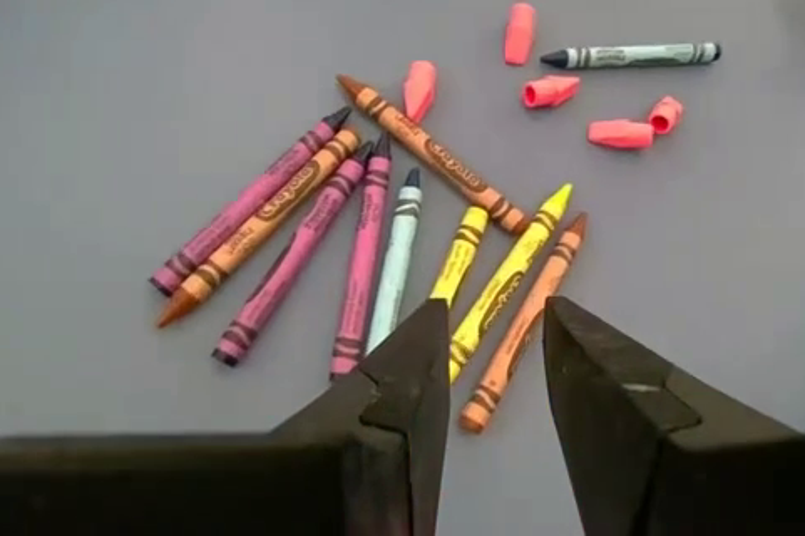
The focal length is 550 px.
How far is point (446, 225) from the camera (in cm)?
20.1
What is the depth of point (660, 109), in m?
0.232
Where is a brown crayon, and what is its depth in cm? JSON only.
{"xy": [253, 233], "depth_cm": 17.8}
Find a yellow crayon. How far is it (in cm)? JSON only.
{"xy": [497, 292], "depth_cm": 18.8}
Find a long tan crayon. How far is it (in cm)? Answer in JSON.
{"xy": [482, 195], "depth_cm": 20.1}
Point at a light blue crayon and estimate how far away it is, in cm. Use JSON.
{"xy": [409, 201], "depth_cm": 19.4}
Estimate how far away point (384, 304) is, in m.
0.178
